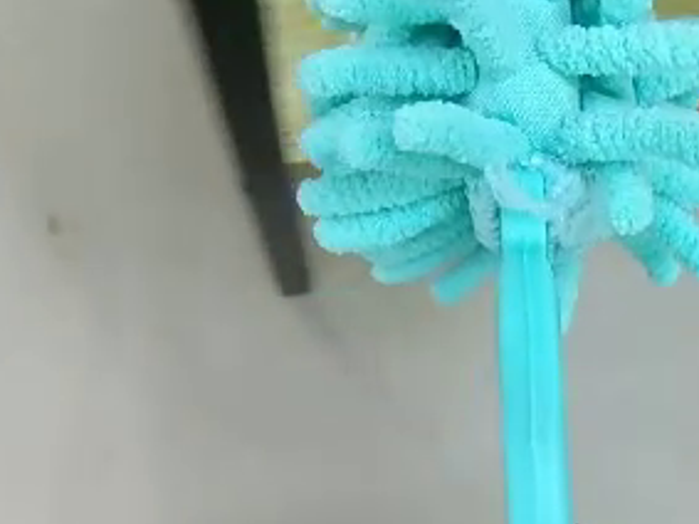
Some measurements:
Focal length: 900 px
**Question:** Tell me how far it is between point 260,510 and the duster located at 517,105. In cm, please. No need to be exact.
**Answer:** 26cm

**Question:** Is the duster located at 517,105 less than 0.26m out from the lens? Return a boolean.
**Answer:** true

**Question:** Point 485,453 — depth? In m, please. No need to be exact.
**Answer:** 0.35m

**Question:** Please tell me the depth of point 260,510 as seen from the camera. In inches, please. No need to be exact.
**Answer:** 13in

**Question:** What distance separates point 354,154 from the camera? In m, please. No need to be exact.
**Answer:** 0.13m

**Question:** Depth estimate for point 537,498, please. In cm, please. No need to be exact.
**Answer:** 12cm

